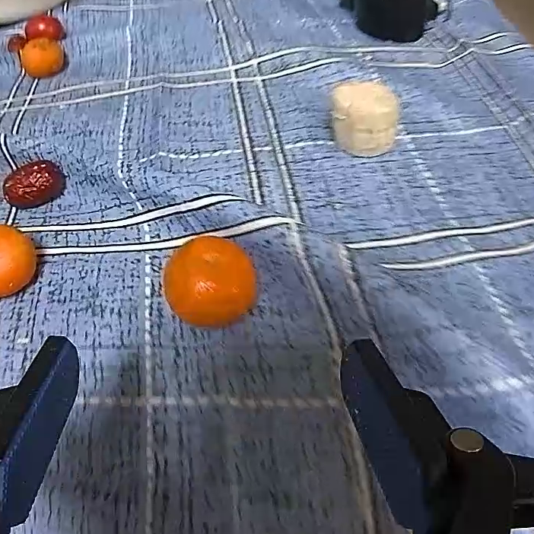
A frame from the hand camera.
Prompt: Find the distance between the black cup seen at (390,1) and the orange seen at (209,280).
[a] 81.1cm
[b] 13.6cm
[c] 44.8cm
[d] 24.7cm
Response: d

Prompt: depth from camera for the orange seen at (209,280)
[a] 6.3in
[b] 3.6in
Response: a

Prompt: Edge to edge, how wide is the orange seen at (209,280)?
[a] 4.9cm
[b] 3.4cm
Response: b

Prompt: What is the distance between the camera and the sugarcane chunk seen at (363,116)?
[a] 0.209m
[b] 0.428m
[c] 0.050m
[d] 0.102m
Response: a

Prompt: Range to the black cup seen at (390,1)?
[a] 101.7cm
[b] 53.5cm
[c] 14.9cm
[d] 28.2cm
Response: d

